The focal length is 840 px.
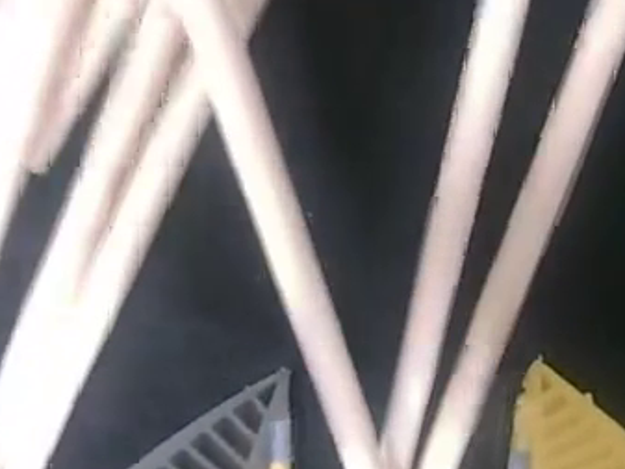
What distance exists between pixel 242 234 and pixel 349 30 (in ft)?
0.12

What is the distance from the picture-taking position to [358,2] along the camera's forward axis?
123 mm

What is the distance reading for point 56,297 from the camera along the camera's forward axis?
0.14 metres

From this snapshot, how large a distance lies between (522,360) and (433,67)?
0.171 ft

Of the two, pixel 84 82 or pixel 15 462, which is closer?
pixel 84 82

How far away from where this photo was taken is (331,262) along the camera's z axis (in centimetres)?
13.7

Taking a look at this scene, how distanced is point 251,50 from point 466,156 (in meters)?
0.04

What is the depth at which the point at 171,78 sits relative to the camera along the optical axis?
12.9 cm

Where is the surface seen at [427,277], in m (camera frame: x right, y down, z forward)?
(0.019, 0.007, 0.137)

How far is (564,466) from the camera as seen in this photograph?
104 mm

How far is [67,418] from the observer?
0.502 feet

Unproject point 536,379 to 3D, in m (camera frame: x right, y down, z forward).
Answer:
(0.035, 0.023, 0.129)

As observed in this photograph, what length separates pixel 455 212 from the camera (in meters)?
0.13

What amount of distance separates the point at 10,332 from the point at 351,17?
78 millimetres

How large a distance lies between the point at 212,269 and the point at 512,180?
0.166ft

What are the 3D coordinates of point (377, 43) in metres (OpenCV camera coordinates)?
(0.010, -0.028, 0.124)

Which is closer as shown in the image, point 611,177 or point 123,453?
point 611,177

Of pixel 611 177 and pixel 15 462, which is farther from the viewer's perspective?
pixel 15 462

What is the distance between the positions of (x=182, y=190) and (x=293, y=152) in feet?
0.06

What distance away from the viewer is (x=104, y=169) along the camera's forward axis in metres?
0.14

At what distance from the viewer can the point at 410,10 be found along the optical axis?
0.401ft
